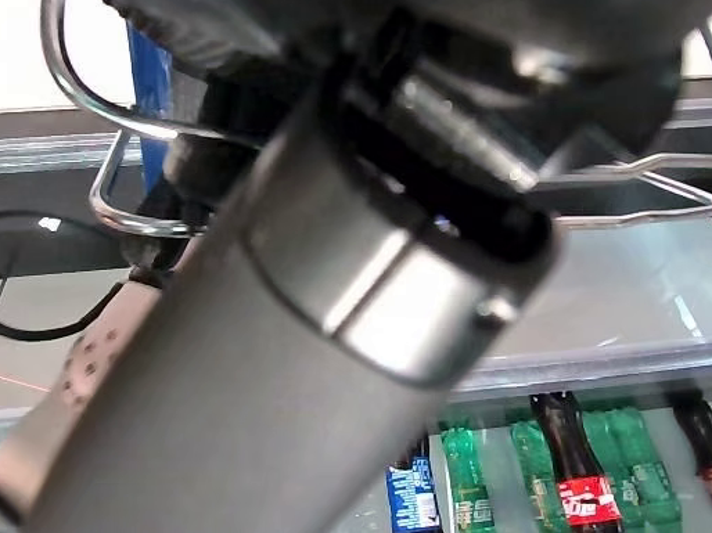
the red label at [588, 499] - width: 2.2 inches
